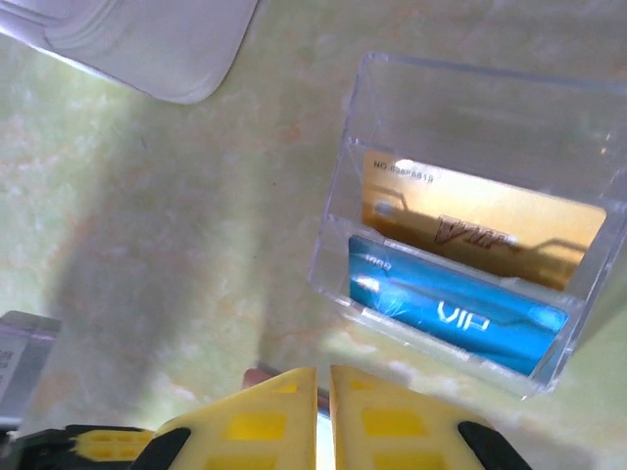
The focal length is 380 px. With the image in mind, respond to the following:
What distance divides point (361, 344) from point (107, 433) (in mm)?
146

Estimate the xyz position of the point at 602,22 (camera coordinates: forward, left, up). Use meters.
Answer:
(0.170, -0.129, 0.096)

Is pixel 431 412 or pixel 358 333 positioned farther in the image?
pixel 358 333

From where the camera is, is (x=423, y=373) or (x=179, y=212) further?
(x=179, y=212)

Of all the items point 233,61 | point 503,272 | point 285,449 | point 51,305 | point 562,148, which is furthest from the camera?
point 51,305

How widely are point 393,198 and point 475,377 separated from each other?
98 millimetres

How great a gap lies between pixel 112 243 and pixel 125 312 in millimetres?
57

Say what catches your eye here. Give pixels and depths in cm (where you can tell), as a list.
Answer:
- clear tray (391, 107)
- credit cards (457, 311): 15.9 cm

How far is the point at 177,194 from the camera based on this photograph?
275mm

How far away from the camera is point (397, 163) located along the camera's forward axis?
0.149m

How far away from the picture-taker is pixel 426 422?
2.60 inches

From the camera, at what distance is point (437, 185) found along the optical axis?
0.475ft

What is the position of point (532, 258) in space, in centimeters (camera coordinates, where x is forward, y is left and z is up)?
(14.1, -8.1, -0.8)

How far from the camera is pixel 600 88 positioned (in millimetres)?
169

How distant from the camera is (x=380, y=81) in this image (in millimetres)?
162

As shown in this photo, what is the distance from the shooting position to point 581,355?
165 millimetres

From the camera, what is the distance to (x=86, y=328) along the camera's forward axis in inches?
12.16

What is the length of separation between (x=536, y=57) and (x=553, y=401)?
6.30 inches
